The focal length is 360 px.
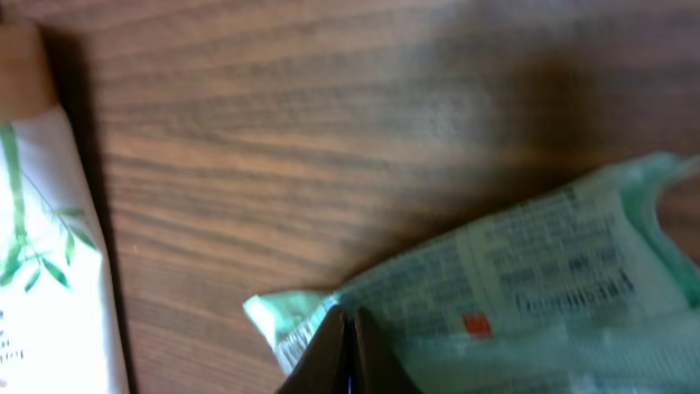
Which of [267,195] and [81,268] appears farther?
[81,268]

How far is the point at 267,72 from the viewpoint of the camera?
10.2 centimetres

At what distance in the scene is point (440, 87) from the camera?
3.48 inches

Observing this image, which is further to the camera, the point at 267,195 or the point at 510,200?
the point at 267,195

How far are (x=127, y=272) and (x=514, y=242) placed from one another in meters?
0.15

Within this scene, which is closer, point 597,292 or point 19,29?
point 597,292

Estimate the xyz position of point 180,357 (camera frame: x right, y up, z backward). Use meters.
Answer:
(-0.072, -0.069, -0.155)

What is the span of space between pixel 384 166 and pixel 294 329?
6.7 cm

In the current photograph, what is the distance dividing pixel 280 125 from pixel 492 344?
8.3 cm

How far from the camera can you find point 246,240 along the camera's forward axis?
123 mm

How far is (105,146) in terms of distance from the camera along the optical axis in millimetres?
133

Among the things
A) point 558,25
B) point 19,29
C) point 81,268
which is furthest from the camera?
point 81,268

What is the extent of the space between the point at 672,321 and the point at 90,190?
0.614 feet

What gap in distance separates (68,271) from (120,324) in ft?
0.13

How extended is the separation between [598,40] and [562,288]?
0.06 meters

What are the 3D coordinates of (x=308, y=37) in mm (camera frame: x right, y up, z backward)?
(-11, 42, -95)

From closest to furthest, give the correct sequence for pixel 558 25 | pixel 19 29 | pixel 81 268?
pixel 558 25 < pixel 19 29 < pixel 81 268

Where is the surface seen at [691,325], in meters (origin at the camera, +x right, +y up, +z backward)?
(0.073, -0.027, -0.077)

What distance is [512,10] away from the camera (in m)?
0.08

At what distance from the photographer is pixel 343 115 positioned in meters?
0.10

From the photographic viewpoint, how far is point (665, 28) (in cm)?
7.1

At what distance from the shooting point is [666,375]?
0.08 metres

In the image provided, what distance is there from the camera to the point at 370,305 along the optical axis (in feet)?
0.34
